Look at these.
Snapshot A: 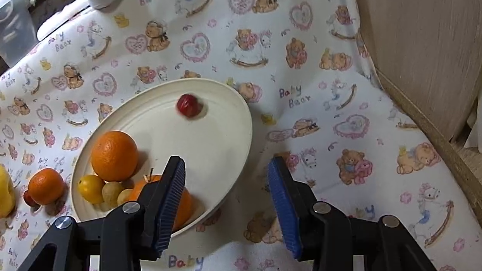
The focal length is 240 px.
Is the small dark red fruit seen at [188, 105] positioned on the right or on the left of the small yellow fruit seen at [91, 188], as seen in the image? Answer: Right
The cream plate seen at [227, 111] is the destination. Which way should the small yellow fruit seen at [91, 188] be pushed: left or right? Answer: Right
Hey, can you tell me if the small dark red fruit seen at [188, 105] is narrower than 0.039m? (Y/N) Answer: Y
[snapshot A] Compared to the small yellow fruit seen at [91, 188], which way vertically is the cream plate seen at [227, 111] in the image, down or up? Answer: Up
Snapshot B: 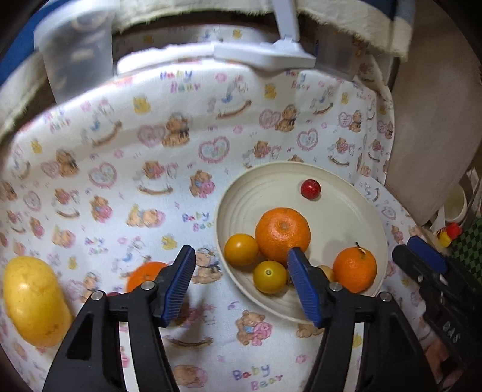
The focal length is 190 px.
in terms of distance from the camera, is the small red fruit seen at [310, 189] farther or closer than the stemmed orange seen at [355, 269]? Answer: Farther
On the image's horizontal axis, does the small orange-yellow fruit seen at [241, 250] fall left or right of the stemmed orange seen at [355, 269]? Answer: Left
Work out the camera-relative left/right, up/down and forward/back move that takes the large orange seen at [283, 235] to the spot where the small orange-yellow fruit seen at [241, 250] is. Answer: Left: 0.034m, down: 0.011m, back: 0.002m
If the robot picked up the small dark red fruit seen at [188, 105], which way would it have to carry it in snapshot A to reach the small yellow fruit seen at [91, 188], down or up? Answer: Down
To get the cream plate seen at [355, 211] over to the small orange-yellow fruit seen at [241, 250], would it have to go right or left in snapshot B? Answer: Left
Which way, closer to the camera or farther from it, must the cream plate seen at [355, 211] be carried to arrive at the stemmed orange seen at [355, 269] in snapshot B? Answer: Closer
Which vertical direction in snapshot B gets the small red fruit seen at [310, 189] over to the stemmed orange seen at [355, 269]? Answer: Down
